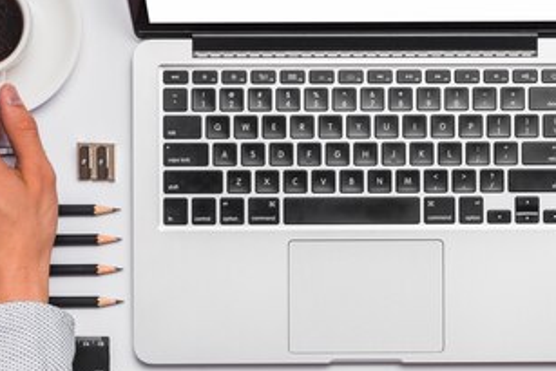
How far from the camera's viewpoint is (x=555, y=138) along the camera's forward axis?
2.49 feet

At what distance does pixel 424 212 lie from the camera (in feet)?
2.54

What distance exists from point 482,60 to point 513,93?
4cm

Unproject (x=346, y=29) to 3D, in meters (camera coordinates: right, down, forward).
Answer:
(0.07, -0.15, 0.77)

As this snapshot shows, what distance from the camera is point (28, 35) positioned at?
782 millimetres

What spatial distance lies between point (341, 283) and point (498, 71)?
0.86 feet

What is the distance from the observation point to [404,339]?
2.58 feet

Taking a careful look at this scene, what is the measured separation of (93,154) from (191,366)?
0.24 m

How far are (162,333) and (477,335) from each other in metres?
0.31

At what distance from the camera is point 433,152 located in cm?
77

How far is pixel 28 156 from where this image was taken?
31.3 inches

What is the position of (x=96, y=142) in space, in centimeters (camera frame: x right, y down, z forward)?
(-18, -4, 83)

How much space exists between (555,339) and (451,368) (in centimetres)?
11

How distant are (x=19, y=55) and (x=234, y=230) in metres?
0.26

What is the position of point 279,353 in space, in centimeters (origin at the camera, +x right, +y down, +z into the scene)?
(0, 17, 80)

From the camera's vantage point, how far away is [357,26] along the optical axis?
30.4 inches

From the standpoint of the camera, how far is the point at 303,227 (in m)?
0.79

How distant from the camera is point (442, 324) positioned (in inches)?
30.7
